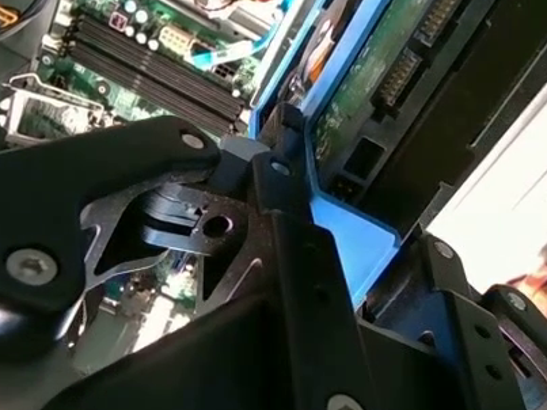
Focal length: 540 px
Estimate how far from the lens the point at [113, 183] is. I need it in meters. Approx. 0.089 meters
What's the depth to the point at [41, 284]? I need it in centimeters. Approx. 6.7 centimeters
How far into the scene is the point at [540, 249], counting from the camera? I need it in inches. Approx. 17.6 inches
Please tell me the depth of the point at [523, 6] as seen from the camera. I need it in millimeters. Approx. 112 millimeters
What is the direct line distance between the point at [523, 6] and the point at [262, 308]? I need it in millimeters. Approx. 86 millimeters
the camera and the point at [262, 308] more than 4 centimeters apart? Yes
